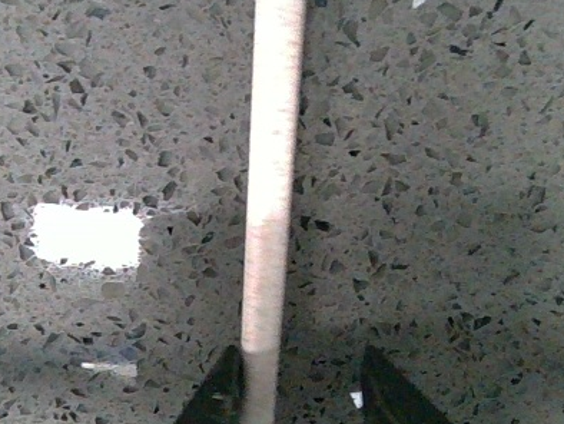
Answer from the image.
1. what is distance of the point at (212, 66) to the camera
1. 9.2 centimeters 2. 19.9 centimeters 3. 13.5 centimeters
1. 9.2 centimeters
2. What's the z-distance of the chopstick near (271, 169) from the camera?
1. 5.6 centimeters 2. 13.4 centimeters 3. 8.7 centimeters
3. 8.7 centimeters
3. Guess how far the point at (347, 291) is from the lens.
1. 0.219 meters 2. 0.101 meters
2. 0.101 meters
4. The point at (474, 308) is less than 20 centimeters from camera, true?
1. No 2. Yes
2. Yes
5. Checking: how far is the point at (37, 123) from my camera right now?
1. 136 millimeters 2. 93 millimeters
2. 93 millimeters
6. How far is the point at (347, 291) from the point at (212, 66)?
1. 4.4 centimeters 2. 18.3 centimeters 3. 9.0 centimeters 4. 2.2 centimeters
1. 4.4 centimeters
